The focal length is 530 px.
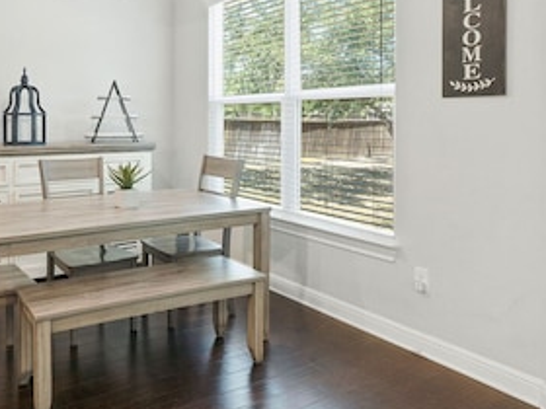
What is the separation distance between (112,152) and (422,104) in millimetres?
2372

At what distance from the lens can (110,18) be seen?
4452 mm

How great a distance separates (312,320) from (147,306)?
1376mm

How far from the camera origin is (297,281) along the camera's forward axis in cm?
390

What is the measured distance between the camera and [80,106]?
4.40 m

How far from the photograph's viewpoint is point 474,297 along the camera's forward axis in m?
2.97

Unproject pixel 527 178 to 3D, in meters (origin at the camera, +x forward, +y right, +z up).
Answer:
(2.70, 1.07, 0.15)

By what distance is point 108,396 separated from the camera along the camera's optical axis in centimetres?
246

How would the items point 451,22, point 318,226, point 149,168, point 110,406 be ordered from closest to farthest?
point 110,406
point 451,22
point 318,226
point 149,168

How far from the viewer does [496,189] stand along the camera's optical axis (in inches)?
111

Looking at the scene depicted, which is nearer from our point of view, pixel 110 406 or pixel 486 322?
pixel 110 406

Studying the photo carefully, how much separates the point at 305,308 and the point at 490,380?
44.7 inches

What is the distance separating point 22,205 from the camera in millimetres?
2732

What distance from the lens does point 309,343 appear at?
3.22 m

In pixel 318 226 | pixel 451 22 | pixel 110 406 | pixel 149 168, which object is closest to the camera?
pixel 110 406

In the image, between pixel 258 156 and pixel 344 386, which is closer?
pixel 344 386

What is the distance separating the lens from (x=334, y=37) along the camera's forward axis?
354cm

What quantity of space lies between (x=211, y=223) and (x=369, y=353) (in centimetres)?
110

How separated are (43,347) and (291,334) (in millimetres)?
1559

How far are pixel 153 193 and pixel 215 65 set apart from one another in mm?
1697

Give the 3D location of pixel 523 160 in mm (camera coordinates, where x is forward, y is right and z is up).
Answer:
(2700, 1065, 224)

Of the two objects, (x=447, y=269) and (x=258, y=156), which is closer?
(x=447, y=269)

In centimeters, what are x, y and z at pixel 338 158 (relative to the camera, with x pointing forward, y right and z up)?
(364, 38, 32)
